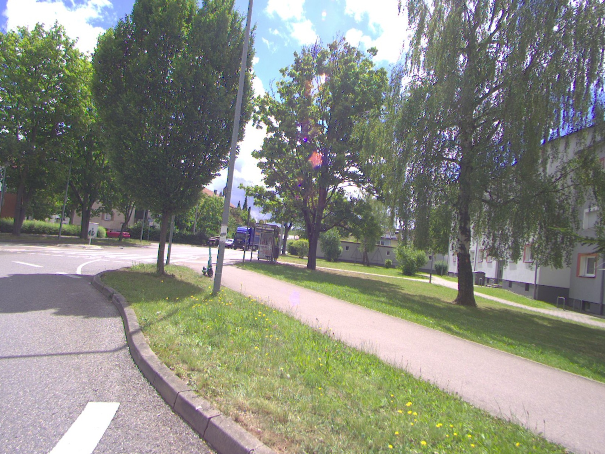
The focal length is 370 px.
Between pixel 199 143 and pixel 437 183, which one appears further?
pixel 437 183

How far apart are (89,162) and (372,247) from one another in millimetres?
33700

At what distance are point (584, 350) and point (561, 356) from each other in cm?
244

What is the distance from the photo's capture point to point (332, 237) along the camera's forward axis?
155ft

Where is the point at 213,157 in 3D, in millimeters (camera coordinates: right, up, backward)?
(-2894, 2149, -12036)

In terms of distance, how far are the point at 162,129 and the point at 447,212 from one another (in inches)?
433

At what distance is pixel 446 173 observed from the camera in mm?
14844

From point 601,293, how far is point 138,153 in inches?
957

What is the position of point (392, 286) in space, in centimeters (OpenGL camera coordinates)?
(500, -324, -2097)

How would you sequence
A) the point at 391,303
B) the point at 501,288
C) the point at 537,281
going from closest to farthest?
the point at 391,303 < the point at 537,281 < the point at 501,288

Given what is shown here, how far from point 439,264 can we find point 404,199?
38.3 metres

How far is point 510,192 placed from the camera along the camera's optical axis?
13.6 meters

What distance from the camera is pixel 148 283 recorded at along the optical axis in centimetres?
946

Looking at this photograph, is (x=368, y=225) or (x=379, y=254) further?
(x=379, y=254)

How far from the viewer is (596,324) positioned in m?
16.1

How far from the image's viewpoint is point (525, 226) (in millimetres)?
14763

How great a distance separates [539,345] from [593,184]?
8.30 metres

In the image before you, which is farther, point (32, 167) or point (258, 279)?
point (32, 167)

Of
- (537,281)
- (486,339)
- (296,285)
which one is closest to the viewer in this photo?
(486,339)

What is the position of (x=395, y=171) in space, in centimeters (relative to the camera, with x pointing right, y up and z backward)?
(439, 248, -1785)

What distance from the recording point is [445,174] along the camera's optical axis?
1485 centimetres

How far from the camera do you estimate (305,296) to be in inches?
430

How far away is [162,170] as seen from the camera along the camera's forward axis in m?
10.5
